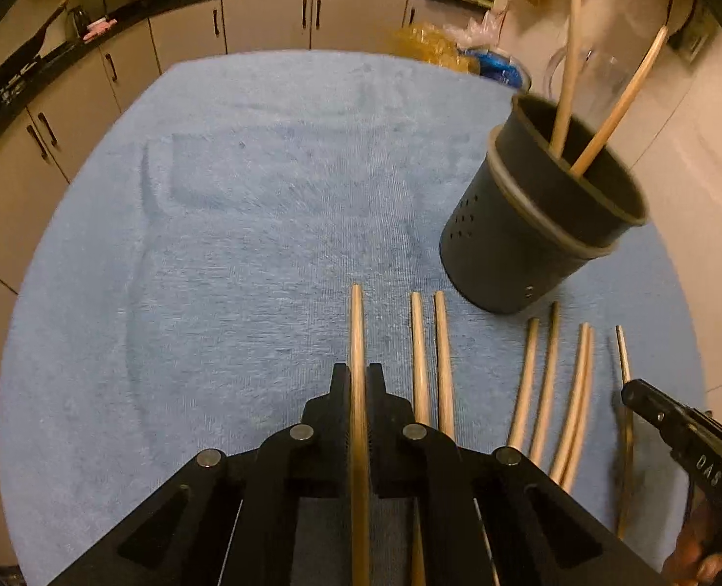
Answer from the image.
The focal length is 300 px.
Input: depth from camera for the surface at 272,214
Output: 175 mm
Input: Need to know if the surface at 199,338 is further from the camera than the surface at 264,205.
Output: no
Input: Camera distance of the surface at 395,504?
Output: 113 mm
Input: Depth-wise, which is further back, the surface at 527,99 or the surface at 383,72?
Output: the surface at 383,72
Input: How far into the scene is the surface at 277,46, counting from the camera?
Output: 904 mm
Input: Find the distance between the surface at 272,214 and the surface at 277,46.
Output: 1257 mm
